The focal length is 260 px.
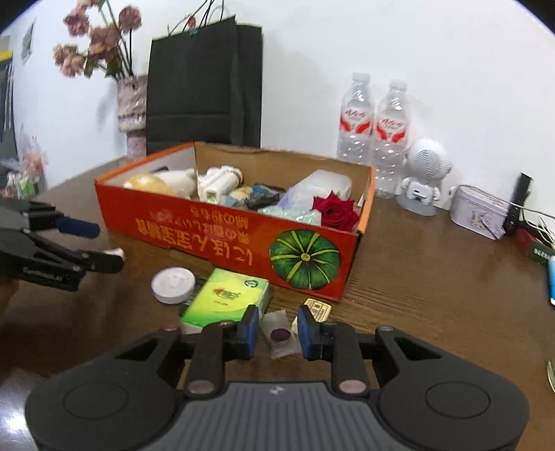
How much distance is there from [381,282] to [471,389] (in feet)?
0.706

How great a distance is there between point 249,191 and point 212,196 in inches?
2.20

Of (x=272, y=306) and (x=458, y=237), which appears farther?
(x=458, y=237)

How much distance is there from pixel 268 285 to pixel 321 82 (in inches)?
17.18

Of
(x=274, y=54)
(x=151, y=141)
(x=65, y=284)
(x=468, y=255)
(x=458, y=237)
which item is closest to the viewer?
(x=65, y=284)

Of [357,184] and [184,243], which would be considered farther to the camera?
[357,184]

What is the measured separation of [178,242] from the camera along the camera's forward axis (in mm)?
257

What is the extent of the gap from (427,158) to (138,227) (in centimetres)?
44.6

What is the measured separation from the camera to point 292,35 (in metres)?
0.395

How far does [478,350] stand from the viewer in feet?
0.567

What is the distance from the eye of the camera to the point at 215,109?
42.7cm

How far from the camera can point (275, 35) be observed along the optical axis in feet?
1.329

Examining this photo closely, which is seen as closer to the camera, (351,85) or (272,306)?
(272,306)

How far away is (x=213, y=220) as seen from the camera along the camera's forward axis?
22.1 centimetres

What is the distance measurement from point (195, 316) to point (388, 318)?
16.2 cm

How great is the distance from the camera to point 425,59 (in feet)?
1.064

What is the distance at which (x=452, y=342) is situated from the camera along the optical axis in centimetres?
18.4

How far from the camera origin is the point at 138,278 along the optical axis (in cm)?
23.3

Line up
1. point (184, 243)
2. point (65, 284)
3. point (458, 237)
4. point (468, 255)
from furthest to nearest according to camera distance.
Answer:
point (458, 237) → point (468, 255) → point (184, 243) → point (65, 284)

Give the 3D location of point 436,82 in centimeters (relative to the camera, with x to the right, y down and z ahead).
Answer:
(29.4, -31.2, 34.0)

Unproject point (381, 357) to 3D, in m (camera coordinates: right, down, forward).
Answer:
(0.036, 0.037, 0.080)

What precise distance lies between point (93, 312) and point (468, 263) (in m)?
0.448

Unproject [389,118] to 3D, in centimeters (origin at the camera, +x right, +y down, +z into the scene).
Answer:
(18.8, -22.5, 37.2)
